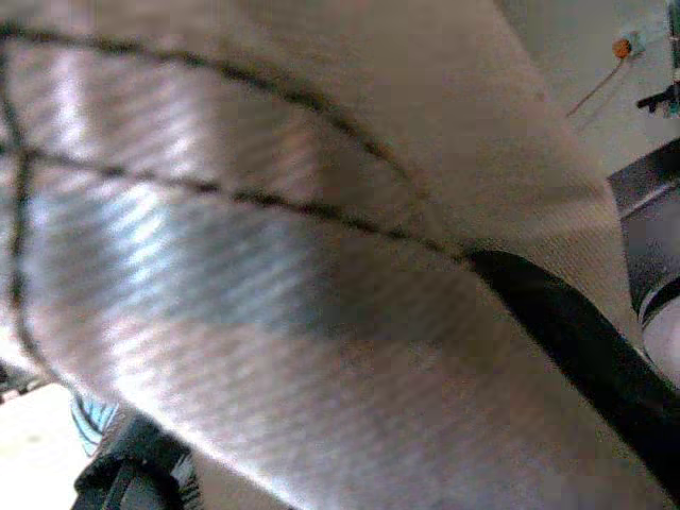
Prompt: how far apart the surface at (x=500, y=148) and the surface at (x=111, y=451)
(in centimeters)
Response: 9 cm or so.

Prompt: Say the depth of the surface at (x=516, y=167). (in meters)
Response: Maybe 0.09 m.

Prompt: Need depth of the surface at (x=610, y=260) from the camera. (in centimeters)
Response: About 10 cm.

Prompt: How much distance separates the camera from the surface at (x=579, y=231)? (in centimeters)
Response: Roughly 10 cm.

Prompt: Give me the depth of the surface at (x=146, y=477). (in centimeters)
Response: Depth: 6 cm.

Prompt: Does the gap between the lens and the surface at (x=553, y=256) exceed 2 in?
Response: yes

